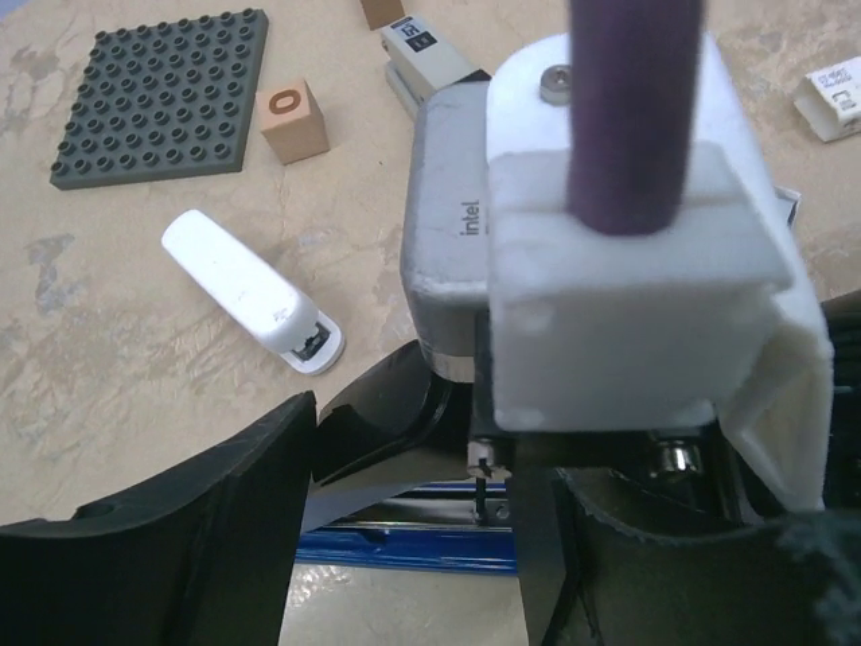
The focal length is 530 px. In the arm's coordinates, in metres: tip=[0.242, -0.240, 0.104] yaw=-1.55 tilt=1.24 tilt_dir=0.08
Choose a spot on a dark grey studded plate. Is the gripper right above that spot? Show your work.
Dark grey studded plate: pixel (163, 108)
Going straight down, the gripper lands at: (455, 461)
Offset right in the image ≈ -0.184 m
Offset up in the image ≈ 0.224 m
Image right, in the arm's axes = (cos(yaw), sin(yaw)) = (cos(-1.55), sin(-1.55)) = (0.021, -1.000)
Image up, in the arm's axes = (-sin(yaw), cos(yaw)) = (1.000, 0.021)
Move = offset right × image right + offset up × image up = -0.184 × (0.021, -1.000) + 0.224 × (1.000, 0.021) = (0.220, 0.189) m
New position = tip + move = (0.242, -0.240) + (0.220, 0.189) = (0.462, -0.051) m
Length of the move = √(0.220² + 0.189²) = 0.290 m
Lined up (within 0.02 m)? 0.290 ≥ 0.02, so no
